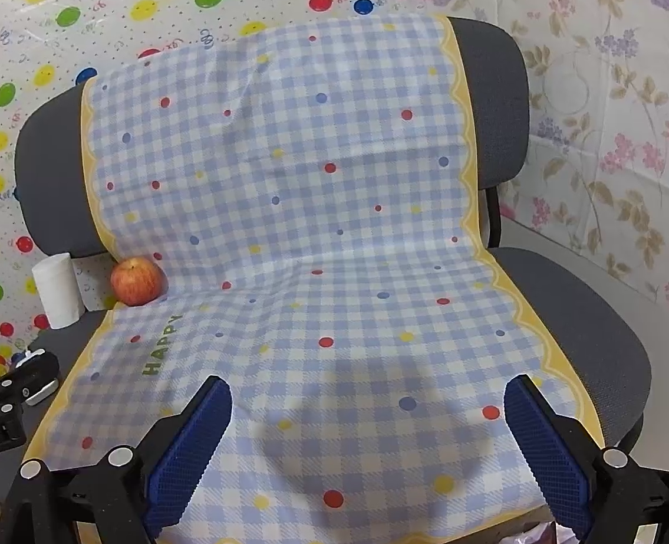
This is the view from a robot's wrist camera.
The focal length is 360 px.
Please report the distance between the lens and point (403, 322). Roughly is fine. 0.39 metres
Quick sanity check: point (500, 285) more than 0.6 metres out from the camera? No
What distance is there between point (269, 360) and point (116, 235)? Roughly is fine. 0.34 metres
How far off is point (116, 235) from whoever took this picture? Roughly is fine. 0.49 metres
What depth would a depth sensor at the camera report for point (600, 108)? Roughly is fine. 0.41 metres
